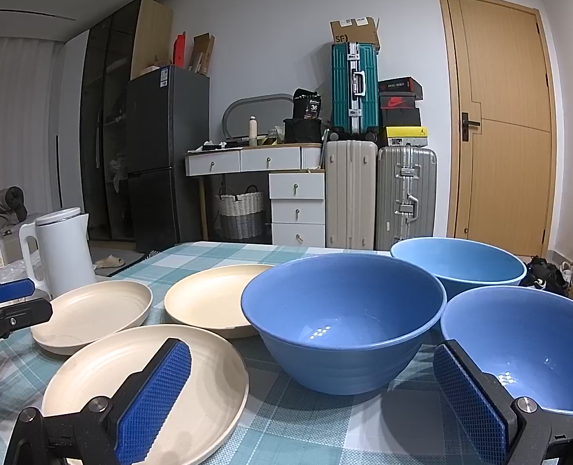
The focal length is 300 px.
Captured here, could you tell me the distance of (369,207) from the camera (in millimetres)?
1669

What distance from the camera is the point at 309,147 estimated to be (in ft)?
5.665

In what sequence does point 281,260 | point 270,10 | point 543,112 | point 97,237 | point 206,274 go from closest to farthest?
point 206,274, point 281,260, point 543,112, point 270,10, point 97,237

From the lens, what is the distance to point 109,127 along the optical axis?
2.228 m

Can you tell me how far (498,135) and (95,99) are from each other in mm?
3516

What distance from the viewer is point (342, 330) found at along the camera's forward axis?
28.5 cm

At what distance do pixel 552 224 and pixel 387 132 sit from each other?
5.236ft

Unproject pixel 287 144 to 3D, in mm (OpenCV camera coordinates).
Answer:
(0, -541, 1765)

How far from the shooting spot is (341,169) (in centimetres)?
167.0

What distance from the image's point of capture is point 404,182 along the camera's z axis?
1557 mm

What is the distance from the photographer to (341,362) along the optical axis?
0.550ft

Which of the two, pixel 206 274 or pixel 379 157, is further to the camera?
pixel 379 157

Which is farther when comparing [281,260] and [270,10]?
[270,10]

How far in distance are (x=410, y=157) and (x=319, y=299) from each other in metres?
1.464

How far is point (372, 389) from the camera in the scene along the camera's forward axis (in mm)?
198

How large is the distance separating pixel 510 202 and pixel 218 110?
2470 mm

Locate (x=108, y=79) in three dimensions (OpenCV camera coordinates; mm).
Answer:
(-1704, -1480, 2132)

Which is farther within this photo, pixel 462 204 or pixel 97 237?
pixel 97 237

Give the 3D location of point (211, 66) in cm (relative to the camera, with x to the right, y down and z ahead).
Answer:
(-67.7, -147.2, 224.4)

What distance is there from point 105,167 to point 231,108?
51.63 inches

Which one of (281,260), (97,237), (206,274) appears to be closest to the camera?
(206,274)

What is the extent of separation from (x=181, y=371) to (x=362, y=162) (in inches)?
65.46

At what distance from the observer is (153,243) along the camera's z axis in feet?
7.306
